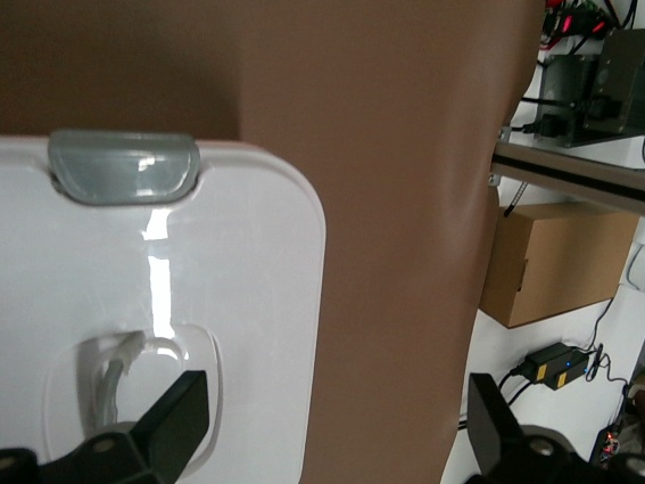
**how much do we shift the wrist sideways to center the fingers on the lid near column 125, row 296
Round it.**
left 0.12 m

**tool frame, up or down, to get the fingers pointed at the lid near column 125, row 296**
up

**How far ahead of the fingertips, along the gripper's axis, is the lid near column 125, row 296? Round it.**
around 0.08 m

